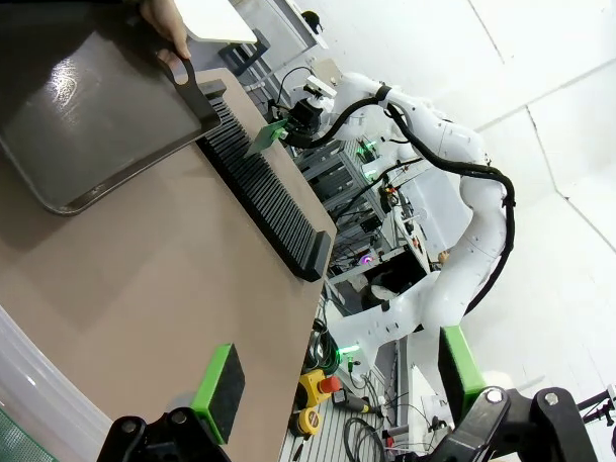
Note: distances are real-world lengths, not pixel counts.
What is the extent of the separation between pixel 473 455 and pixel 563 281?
11.602 ft

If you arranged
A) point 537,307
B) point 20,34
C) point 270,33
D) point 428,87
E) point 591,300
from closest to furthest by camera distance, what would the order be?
point 20,34 < point 591,300 < point 537,307 < point 270,33 < point 428,87

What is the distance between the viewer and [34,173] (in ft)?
0.981

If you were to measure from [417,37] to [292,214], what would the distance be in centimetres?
345.1

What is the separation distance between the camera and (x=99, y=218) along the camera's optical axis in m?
0.414

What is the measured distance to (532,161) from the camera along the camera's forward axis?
3.805 m

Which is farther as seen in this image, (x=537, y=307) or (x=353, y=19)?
(x=353, y=19)

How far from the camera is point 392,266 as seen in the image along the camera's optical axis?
3.249 metres

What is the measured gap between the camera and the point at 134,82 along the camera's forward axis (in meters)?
0.476

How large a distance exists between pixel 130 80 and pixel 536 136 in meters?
4.419

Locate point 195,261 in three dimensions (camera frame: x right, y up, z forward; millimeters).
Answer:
(-171, -46, 542)

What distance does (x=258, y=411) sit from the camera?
500 mm

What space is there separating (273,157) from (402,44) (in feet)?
10.745

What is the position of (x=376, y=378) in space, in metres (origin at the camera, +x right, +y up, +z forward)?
(0.248, -0.528, 1.229)

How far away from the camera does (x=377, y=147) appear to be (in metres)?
3.120

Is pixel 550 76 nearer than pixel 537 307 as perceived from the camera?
No

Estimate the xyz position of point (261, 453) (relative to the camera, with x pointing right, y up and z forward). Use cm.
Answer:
(-6.6, -32.0, 45.9)

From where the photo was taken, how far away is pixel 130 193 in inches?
18.95

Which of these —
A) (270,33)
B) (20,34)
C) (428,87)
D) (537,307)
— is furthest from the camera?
(428,87)

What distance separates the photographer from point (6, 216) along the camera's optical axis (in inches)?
11.62

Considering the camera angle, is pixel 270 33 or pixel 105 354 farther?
pixel 270 33

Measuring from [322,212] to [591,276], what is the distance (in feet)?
9.428

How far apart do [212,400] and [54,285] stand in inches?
12.75
